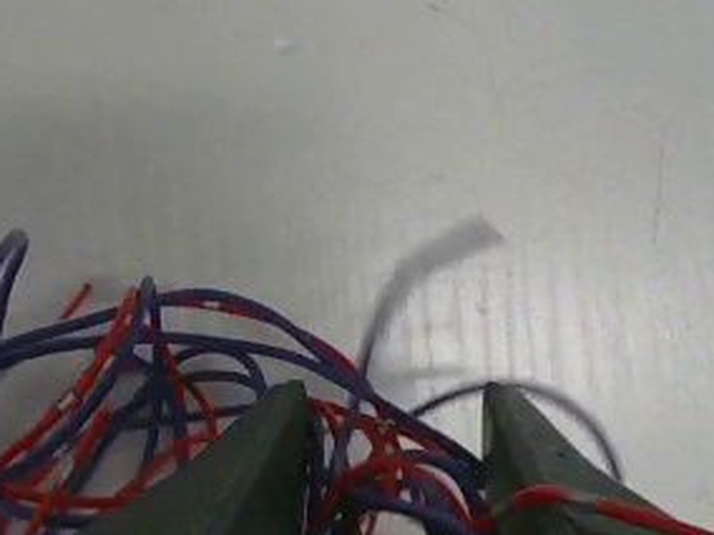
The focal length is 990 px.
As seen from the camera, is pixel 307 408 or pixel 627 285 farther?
pixel 627 285

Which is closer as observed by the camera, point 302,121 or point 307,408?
point 307,408

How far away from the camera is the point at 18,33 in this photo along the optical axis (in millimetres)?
177

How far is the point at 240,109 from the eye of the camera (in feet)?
0.598

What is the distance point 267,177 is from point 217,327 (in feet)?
0.095

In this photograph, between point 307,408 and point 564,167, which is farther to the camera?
point 564,167

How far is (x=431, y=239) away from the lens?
0.186m

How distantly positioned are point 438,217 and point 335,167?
0.022 meters

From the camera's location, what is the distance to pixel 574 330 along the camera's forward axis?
190 mm

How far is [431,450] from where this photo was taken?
0.171 metres

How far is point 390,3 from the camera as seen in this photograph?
188 mm

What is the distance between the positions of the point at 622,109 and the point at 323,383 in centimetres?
8.0

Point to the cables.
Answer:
(96,405)

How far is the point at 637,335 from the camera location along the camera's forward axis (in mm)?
192

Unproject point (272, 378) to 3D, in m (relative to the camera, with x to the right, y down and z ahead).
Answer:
(-0.015, 0.020, 0.176)

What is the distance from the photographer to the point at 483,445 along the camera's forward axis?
0.171 metres

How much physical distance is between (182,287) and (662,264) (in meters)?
0.093

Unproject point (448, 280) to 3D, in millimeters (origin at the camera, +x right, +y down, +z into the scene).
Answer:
(17, 2, 186)
